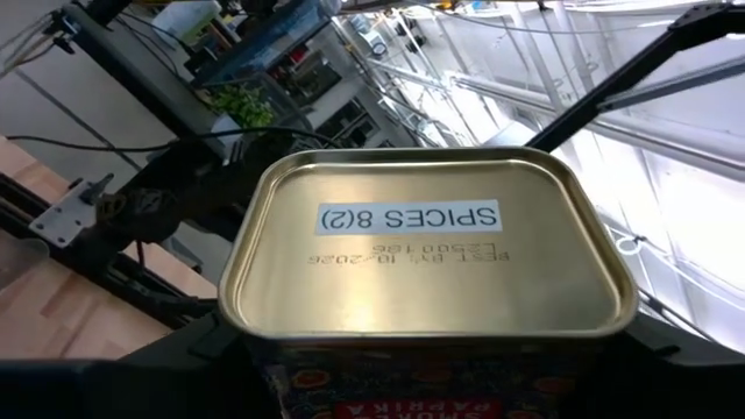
**Question:** How far into the scene is the white sticker, counting from the camera?
**Answer:** 7.7 cm

**Question:** Depth estimate for the tin, please.
**Answer:** 6.8 cm

**Question:** I need the length of the white sticker.
**Answer:** 3.7 cm

